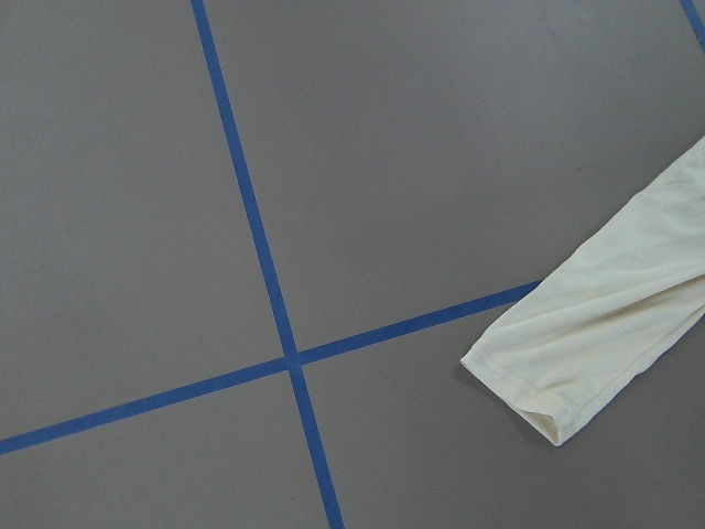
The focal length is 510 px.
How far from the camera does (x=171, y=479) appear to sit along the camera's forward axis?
1.199ft

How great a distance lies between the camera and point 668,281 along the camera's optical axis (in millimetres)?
379

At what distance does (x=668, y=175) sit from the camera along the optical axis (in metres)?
0.40

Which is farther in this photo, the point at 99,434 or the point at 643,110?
the point at 643,110

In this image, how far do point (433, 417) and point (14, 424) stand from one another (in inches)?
12.04

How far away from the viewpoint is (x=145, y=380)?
37.8cm

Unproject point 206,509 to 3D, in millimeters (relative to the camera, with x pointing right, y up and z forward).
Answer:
(-104, -171, 362)

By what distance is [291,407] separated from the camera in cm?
37.5

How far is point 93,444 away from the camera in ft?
1.22

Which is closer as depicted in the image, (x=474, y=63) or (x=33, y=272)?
(x=33, y=272)

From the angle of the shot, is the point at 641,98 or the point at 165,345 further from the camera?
the point at 641,98

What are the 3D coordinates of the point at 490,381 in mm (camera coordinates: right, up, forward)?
(101, -84, 375)

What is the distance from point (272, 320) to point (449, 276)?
0.14 meters

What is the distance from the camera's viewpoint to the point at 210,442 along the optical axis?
0.37m

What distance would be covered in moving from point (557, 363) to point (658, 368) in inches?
3.01

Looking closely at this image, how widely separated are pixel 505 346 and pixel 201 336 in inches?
8.90

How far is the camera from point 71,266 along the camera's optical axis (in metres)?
0.40

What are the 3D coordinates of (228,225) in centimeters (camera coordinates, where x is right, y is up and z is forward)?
(-9.7, 3.3, 40.0)

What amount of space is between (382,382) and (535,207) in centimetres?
18.1

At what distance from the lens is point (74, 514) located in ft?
1.19

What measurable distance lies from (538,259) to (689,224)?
0.393ft
